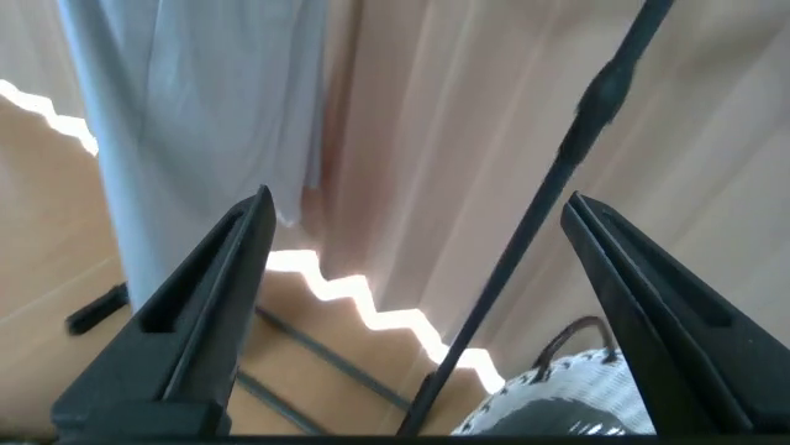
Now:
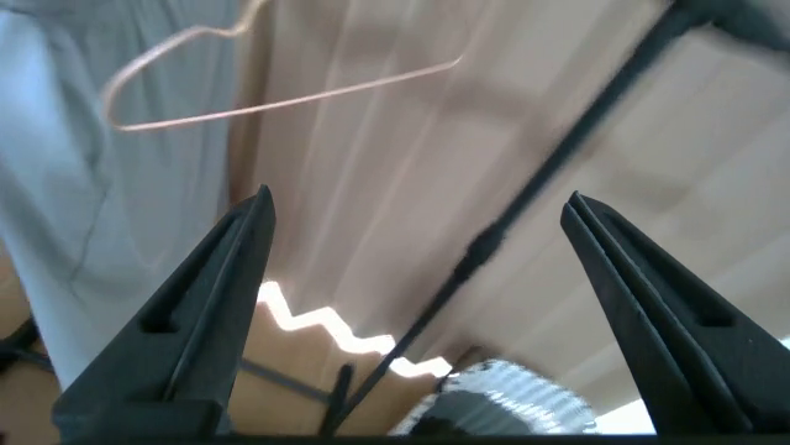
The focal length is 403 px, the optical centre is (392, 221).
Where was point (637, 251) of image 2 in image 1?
on the gripper
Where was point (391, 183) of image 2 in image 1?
[492, 124]
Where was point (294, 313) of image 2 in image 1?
[379, 310]
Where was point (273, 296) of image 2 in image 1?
[359, 290]
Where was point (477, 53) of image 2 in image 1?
out of view
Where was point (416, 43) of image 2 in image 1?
out of view
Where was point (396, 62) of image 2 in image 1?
out of view
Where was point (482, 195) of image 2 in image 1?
[611, 135]
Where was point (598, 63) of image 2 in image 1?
out of view
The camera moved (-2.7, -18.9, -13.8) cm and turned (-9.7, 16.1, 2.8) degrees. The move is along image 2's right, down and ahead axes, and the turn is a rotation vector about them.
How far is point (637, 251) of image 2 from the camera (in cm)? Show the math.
In image 1: it moves with the camera, so can't triangulate
Estimated depth ≈ 11.4 cm
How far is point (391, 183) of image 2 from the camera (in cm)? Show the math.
In image 1: (492, 124)
Lens distortion: small
Corrected for the turn = (492, 124) rotated by (9.7, -16.1, -2.8) degrees = (372, 49)
Shift in y = 49 − 183 = -134 px
Pixels from centre = 49 − 221 = -172 px
Depth = (focal length × move down − pixels from centre × move ahead) ÷ shift = (403 × (-18.9) − (-172) × (-13.8)) ÷ (-134) = (-7616.7 − 2373.6) ÷ (-134) = -9990.3 ÷ (-134) = 74.6 cm
